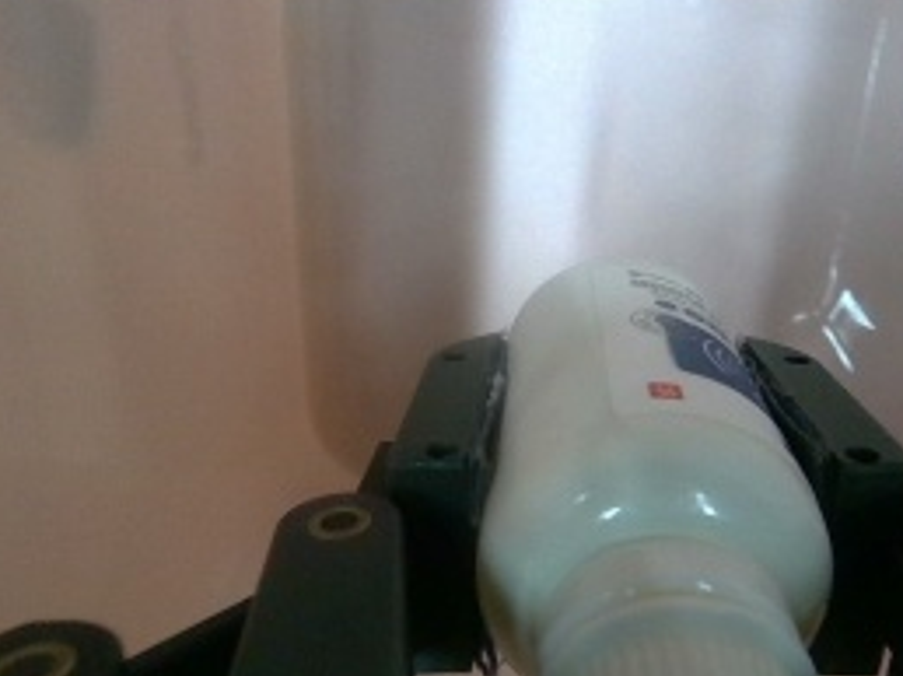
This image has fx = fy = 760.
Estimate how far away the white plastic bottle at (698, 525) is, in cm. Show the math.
Actual size ≈ 3.1 cm
Edge pixels: (484, 525), (820, 525)
Apparent size = 820 - 484 = 336 px
Distance = focal length · actual size / apparent size = 760 · 3.1 / 336 = 7.0 cm
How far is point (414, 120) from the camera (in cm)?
13.9
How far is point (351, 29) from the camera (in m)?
0.13
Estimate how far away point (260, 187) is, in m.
0.14
